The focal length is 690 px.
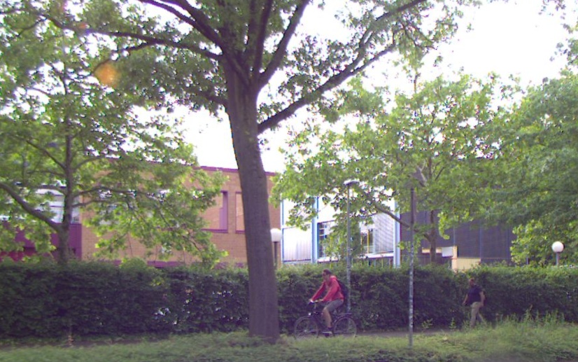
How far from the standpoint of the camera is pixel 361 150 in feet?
82.2

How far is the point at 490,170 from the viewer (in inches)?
1027

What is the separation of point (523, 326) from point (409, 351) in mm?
3785

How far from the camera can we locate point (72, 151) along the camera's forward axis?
21.3 meters

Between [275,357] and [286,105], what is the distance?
195 inches

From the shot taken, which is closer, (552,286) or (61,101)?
(61,101)

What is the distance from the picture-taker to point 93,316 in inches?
720

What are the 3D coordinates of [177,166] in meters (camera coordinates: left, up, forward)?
(3.10, 0.37, 19.52)

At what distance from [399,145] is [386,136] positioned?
0.54 meters

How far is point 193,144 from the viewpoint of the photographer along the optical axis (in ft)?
77.3

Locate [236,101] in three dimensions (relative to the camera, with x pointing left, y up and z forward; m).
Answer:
(0.94, 1.35, 12.69)

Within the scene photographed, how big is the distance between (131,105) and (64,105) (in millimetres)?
4858

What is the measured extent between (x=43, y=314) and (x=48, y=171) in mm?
6962

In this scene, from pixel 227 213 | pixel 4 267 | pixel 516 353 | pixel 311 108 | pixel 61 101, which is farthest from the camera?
pixel 227 213

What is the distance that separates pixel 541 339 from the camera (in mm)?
14181

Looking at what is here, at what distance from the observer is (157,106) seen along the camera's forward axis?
21394 mm

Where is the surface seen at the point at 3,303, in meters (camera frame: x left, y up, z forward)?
(7.14, -2.96, 17.27)

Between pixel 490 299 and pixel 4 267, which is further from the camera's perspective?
pixel 490 299

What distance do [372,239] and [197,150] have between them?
1744 inches

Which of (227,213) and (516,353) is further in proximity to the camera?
(227,213)

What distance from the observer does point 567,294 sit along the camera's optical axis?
26955mm

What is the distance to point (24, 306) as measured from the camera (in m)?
17.5

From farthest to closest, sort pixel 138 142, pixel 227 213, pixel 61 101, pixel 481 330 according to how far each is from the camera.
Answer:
pixel 227 213 > pixel 138 142 > pixel 61 101 > pixel 481 330
